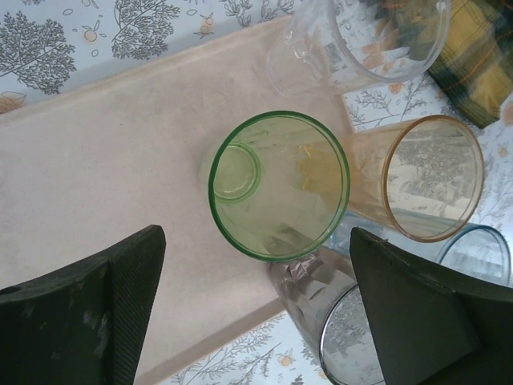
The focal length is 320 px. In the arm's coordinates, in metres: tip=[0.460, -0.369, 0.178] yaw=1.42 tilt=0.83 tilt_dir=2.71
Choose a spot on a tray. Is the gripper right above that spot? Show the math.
Tray: pixel (97, 160)
Spot straight below the gripper: (208, 200)
Error right in the image: about -0.096 m
Error up in the image: about 0.037 m
Image right, in the arm's axes = (cos(yaw), sin(yaw)) = (cos(1.42), sin(1.42)) = (0.150, 0.989)
Image up, in the arm's axes = (-sin(yaw), cos(yaw)) = (-0.989, 0.150)
Move = error right * image right + error up * image up = -0.096 * (0.150, 0.989) + 0.037 * (-0.989, 0.150) = (-0.051, -0.089) m
New position = tip + move = (0.460, -0.369) + (-0.051, -0.089) = (0.409, -0.458) m
Length of the move = sqrt((-0.051)^2 + (-0.089)^2) = 0.103 m
Lined up (within 0.02 m)? 0.103 >= 0.02, so no
